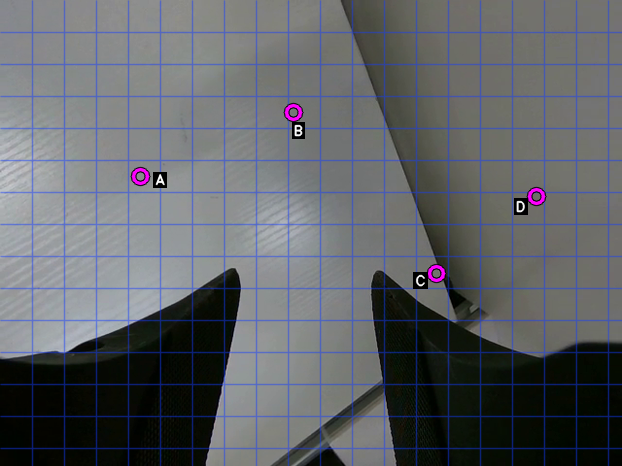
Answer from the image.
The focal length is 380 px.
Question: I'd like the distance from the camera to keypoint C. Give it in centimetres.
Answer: around 32.7 cm

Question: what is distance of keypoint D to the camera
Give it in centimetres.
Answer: around 23.6 cm

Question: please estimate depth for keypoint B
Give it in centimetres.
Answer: around 23.2 cm

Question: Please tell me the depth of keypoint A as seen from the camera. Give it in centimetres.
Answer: around 20.9 cm

